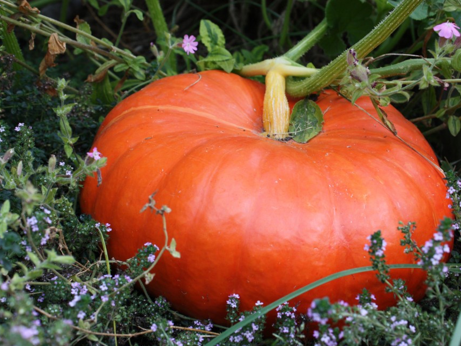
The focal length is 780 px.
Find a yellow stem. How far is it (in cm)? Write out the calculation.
Pixel: (276, 92)
Endpoints: (276, 58), (277, 138)
Size in the image = sqrt((277 - 276)^2 + (138 - 58)^2) = 80 px
Physical size ≈ 7.6 cm
Distance from the camera = focal length * physical size / size in the image = 780 * 7.6 / 80 = 74.1 cm
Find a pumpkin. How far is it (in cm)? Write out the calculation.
Pixel: (259, 194)
Endpoints: (89, 178), (448, 216)
Size in the image = sqrt((448 - 89)^2 + (216 - 178)^2) = 361 px
Physical size ≈ 29.8 cm
Distance from the camera = focal length * physical size / size in the image = 780 * 29.8 / 361 = 64.4 cm
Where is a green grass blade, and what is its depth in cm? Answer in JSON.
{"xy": [287, 299], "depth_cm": 57.1}
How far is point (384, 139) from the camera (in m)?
0.697
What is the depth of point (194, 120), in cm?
70.5
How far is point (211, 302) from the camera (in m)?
0.642
